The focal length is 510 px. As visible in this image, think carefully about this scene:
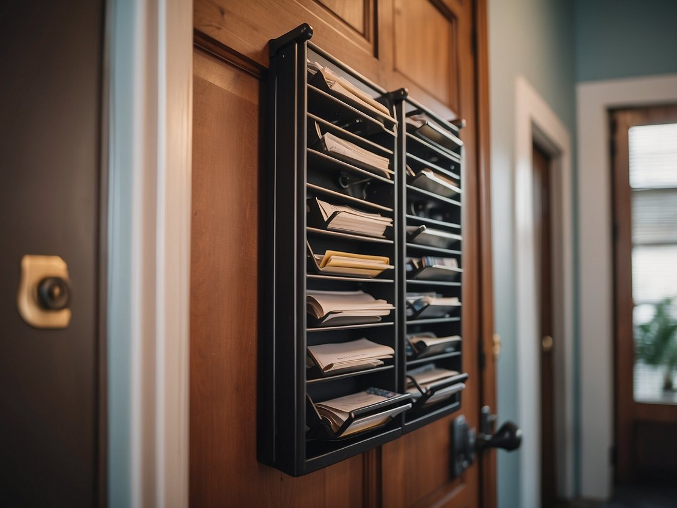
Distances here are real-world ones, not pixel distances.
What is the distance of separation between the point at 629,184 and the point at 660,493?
5.68 feet

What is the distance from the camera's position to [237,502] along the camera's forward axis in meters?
0.71

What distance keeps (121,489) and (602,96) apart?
3165 mm

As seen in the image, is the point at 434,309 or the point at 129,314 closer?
the point at 129,314

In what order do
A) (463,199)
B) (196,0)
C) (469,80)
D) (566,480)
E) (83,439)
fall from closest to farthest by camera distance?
(83,439) < (196,0) < (463,199) < (469,80) < (566,480)

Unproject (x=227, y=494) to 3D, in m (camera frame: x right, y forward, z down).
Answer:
(-0.15, 0.70, 0.33)

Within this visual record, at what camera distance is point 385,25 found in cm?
107

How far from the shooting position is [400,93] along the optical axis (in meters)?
0.96

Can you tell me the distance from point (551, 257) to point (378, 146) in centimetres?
226

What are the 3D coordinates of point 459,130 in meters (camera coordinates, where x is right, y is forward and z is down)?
(0.32, 1.35, -0.33)

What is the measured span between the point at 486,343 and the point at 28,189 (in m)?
1.25

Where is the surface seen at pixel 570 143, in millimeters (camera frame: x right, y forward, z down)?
(1298, 2849, -617)

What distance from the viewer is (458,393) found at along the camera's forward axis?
1174 millimetres

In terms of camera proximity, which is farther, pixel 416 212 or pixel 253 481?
pixel 416 212

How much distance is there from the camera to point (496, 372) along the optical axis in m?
1.60

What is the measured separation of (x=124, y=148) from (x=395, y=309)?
523mm

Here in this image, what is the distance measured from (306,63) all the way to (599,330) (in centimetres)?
268

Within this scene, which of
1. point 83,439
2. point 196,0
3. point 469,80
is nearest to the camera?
point 83,439

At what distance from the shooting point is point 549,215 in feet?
9.17

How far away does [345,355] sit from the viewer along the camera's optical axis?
0.78 m

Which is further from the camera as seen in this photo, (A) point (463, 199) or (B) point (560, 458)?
(B) point (560, 458)

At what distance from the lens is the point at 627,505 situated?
270 centimetres

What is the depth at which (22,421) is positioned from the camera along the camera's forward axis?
1.64 ft
